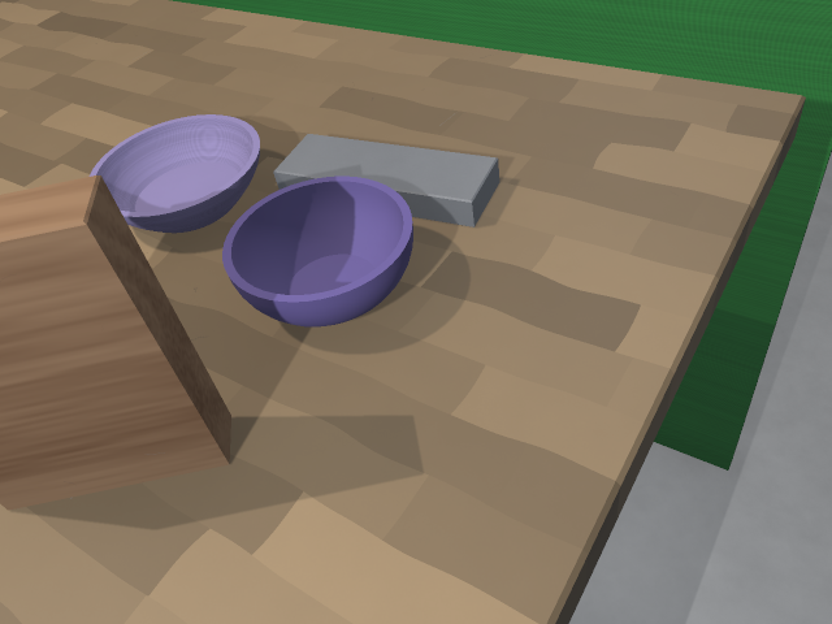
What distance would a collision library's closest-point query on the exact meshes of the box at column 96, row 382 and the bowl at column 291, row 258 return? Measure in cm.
approximately 4 cm
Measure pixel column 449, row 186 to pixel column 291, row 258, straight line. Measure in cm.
approximately 9 cm
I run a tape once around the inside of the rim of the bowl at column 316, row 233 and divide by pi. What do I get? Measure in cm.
approximately 8 cm
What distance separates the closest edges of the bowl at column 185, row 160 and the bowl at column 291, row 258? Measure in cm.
approximately 3 cm
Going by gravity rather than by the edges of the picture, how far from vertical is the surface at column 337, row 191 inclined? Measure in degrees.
approximately 7°
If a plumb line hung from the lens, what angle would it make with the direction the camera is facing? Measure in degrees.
approximately 45°
